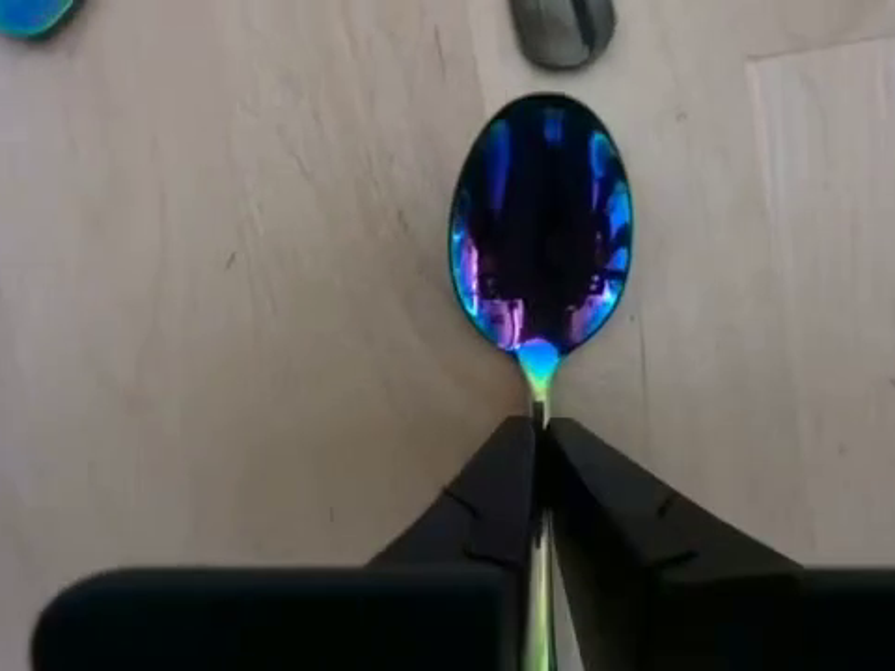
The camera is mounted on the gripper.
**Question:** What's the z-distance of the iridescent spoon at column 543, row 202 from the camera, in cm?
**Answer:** Estimated at 8.2 cm.

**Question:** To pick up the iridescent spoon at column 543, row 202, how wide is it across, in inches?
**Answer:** Just about 1.0 in.

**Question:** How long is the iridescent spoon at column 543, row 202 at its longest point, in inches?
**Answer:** Maybe 1.8 in.

